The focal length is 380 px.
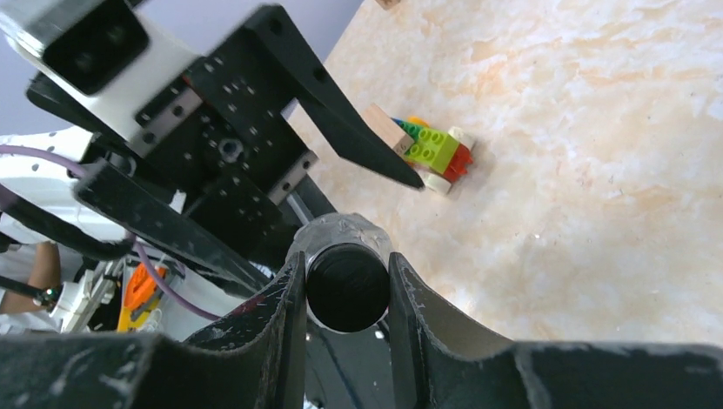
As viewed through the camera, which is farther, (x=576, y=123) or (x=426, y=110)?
(x=426, y=110)

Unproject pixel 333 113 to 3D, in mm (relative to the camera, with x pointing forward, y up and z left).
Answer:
(201, 48, 15)

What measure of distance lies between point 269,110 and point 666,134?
0.849 ft

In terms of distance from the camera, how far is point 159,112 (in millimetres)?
191

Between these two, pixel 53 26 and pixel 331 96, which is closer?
pixel 53 26

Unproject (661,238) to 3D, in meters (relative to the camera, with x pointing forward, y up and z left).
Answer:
(0.229, -0.021, -0.186)

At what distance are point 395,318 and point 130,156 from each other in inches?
7.39

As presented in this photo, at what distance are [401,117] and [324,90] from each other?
26.5 centimetres

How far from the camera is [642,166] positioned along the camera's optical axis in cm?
25.1

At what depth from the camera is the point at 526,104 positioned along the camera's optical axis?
1.095ft

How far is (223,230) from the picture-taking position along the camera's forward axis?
220mm

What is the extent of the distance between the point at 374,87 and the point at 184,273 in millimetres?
523

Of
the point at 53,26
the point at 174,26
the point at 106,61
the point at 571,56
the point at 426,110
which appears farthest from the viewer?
the point at 174,26

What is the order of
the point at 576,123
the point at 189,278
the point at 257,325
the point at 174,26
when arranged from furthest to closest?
the point at 189,278 > the point at 174,26 > the point at 576,123 > the point at 257,325

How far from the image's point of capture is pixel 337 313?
0.123 meters

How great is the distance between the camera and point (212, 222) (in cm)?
21.4

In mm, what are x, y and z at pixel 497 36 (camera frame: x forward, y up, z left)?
(389, 175, -141)

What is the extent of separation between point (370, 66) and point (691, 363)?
0.556m

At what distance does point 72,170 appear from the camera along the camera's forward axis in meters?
0.293

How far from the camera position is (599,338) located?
233 mm

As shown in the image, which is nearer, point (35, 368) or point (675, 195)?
point (35, 368)

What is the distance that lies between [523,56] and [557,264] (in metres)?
0.205

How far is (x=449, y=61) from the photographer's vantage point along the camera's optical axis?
0.429 m
